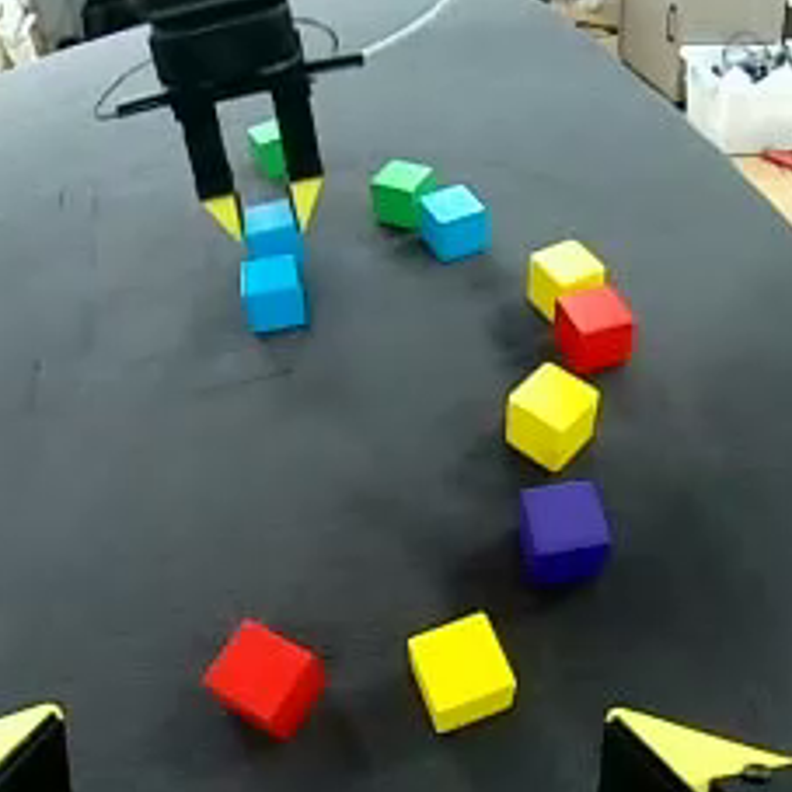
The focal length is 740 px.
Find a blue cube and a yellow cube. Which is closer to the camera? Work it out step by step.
Blue cube: pixel (455, 225), depth ≈ 40.1 cm
Yellow cube: pixel (462, 671), depth ≈ 24.6 cm
Comparison: 24.6 < 40.1
Answer: yellow cube
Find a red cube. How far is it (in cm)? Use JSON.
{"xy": [263, 678], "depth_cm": 25.4}
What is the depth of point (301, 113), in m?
0.370
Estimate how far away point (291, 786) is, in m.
0.255
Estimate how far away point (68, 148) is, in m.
0.606
